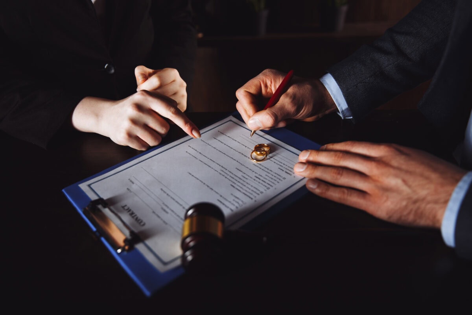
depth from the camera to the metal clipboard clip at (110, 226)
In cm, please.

39.9cm.

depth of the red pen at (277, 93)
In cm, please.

53.9cm.

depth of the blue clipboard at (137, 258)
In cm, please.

36.8cm.

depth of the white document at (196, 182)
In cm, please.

45.5cm.

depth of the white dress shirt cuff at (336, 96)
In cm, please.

58.9cm.

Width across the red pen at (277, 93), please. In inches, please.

0.4in.

